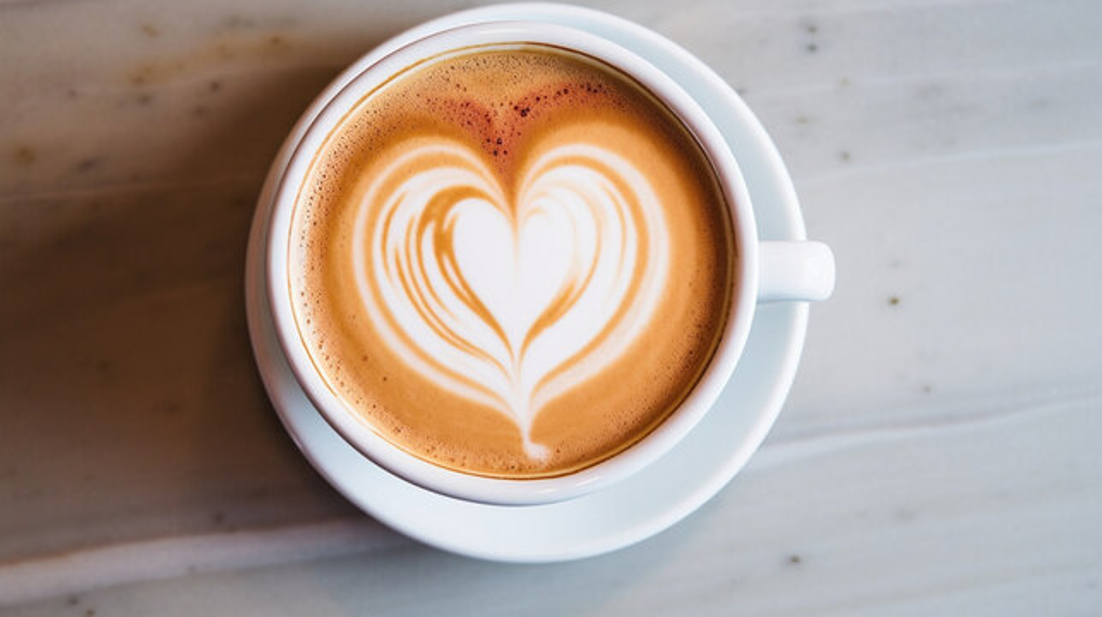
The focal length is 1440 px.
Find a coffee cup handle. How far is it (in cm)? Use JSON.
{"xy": [794, 271], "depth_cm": 30.3}
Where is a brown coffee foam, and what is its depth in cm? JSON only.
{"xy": [509, 139], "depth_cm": 30.9}
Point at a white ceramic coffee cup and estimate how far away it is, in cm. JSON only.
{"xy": [749, 275], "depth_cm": 30.0}
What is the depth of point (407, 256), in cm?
30.5
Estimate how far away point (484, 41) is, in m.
0.305
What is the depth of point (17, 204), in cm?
35.8
